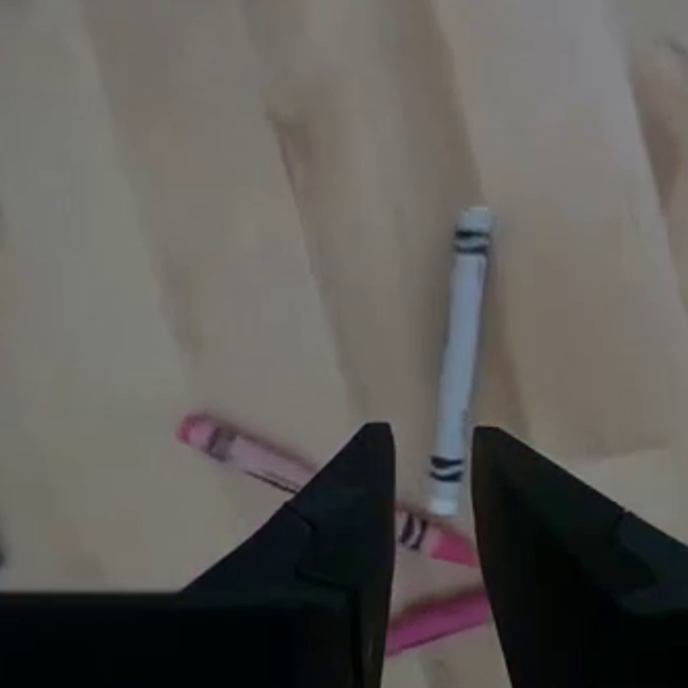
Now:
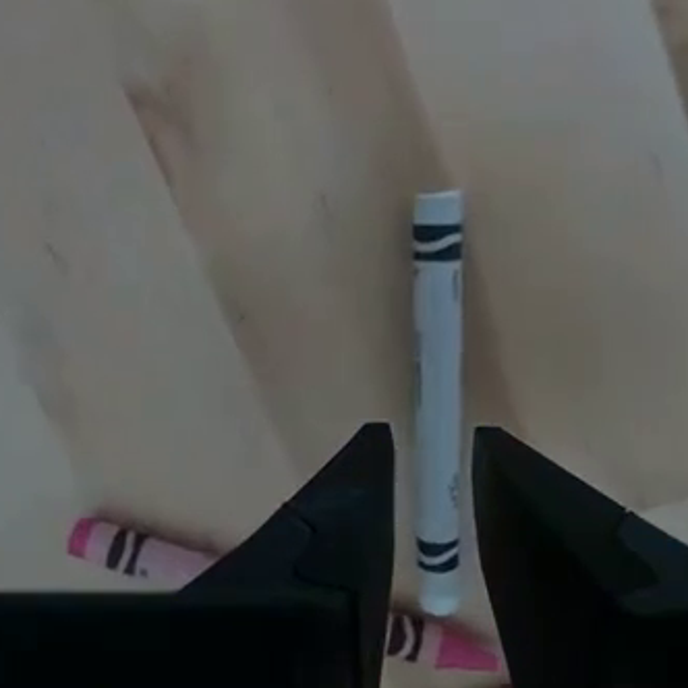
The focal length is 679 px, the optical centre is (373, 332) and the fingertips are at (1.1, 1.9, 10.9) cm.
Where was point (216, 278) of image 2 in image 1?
[315, 257]
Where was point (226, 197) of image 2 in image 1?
[330, 201]
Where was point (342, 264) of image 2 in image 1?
[405, 254]
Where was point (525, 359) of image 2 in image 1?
[524, 333]
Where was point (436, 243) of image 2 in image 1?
[470, 241]
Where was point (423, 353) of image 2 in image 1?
[452, 318]
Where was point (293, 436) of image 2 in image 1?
[352, 374]
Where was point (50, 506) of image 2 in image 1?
[169, 405]
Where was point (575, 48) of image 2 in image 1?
[579, 119]
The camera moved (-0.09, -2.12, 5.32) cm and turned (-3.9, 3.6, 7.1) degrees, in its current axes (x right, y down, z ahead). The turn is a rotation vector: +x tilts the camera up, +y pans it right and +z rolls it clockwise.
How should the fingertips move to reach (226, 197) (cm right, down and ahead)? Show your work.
Match in image 1: (330, 201)
Lens distortion: small
With the camera's turn undone = (330, 201) rotated by (3.9, -3.6, -7.1) degrees = (267, 161)
Disparity in x = 267 - 226 = 41 px
Pixels from centre = 267 - 373 = -106 px
Depth = (focal length · move right - pixels from centre · move ahead) / disparity = (679 · (-0.09) - (-106) · 5.32) / 41 = (-61.11 - (-563.92)) / 41 = 502.81 / 41 = 12.3 cm
Right of the camera = (x - centre x) · depth / focal length = (226 - 373) · 12.3 / 679 = -2.7 cm
Down from the camera = (y - centre y) · depth / focal length = (197 - 332) · 12.3 / 679 = -2.4 cm
Offset = (right, down, depth) - fingertips = (-2.7, -2.4, 12.3) - (1.1, 1.9, 10.9) = (-3.8, -4.3, 1.4) cm
Between the fingers? no
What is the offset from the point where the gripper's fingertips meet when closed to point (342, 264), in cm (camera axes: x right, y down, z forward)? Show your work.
Match in image 1: (405, 254)
Lens distortion: small
With the camera's turn undone = (405, 254) rotated by (3.9, -3.6, -7.1) degrees = (350, 206)
Disparity in y = 206 - 264 = -58 px
Pixels from centre = 206 - 332 = -126 px
Depth = (focal length · move down - pixels from centre · move ahead) / disparity = (679 · (-2.12) - (-126) · 5.32) / (-58) = (-1439.48 - (-670.32)) / (-58) = -769.16 / (-58) = 13.3 cm
Right of the camera = (x - centre x) · depth / focal length = (342 - 373) · 13.3 / 679 = -0.6 cm
Down from the camera = (y - centre y) · depth / focal length = (264 - 332) · 13.3 / 679 = -1.3 cm
Offset = (right, down, depth) - fingertips = (-0.6, -1.3, 13.3) - (1.1, 1.9, 10.9) = (-1.7, -3.2, 2.4) cm
Between the fingers? no
